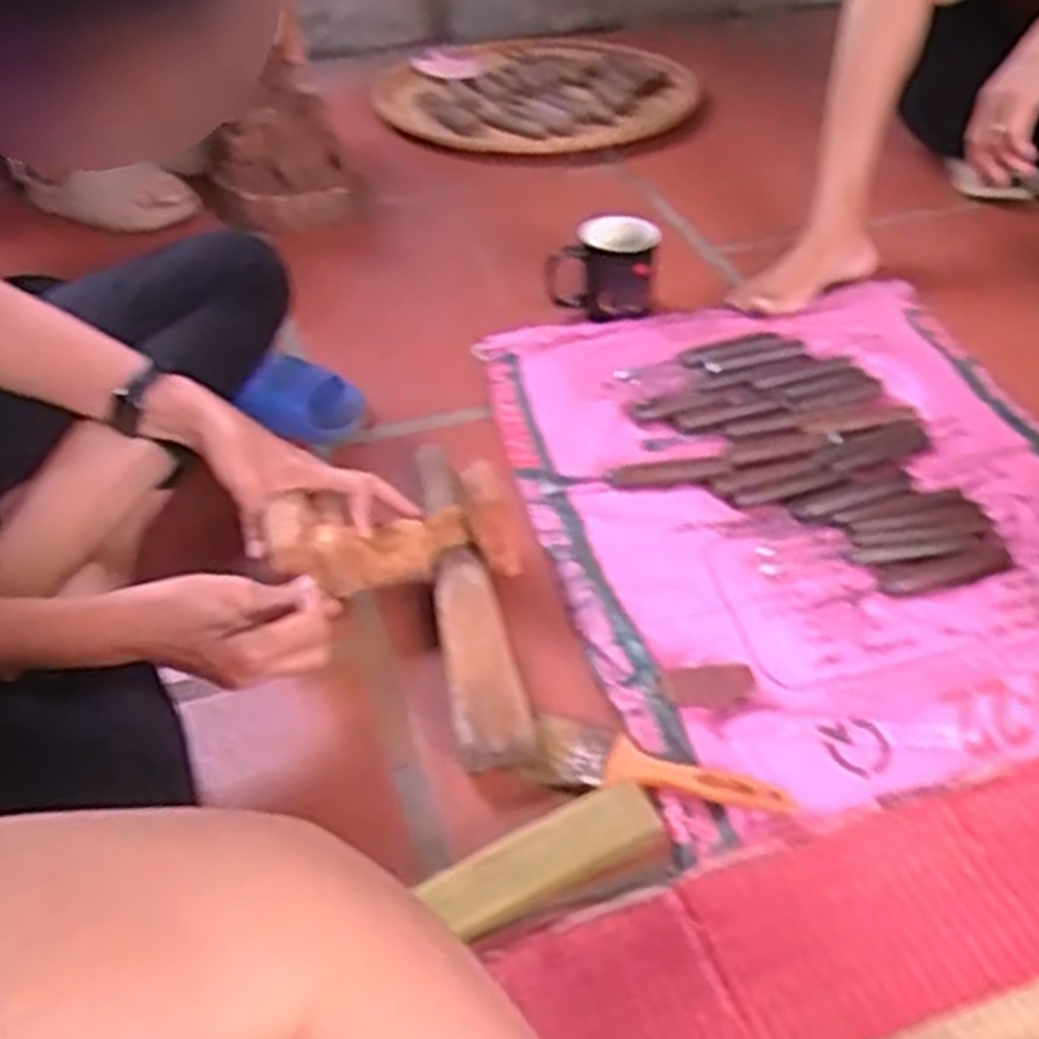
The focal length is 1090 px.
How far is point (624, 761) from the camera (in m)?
0.70
